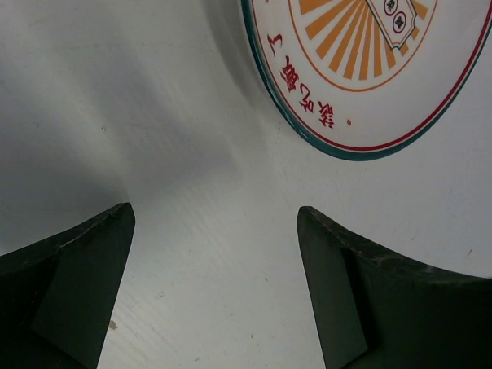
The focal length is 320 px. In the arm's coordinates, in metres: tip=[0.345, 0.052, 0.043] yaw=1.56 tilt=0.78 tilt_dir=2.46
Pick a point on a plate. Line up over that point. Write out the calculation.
Plate: at (364, 59)
Going straight down, the gripper lands at: (190, 195)
Offset right in the image ≈ 0.113 m
Offset up in the image ≈ 0.070 m
Image right, in the arm's axes = (cos(yaw), sin(yaw)) = (cos(1.56), sin(1.56)) = (0.011, 1.000)
Image up, in the arm's axes = (-sin(yaw), cos(yaw)) = (-1.000, 0.011)
Move = offset right × image right + offset up × image up = 0.113 × (0.011, 1.000) + 0.070 × (-1.000, 0.011) = (-0.069, 0.114) m
Target = tip + move = (0.345, 0.052) + (-0.069, 0.114) = (0.276, 0.166) m
Distance to move = √((-0.069)² + 0.114²) = 0.133 m
Lined up already (within 0.02 m)? 0.133 ≥ 0.02, so no
